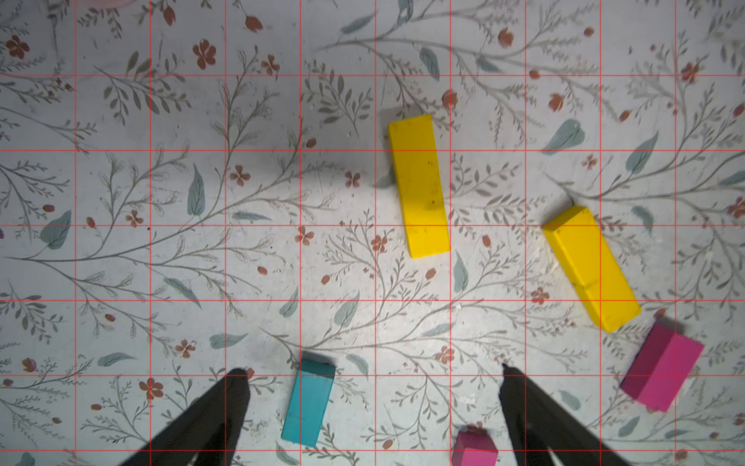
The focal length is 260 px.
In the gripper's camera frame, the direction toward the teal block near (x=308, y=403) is down.
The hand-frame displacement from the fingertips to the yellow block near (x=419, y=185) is one inch right, one inch up and four inches forward.
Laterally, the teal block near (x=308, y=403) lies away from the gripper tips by two inches left.
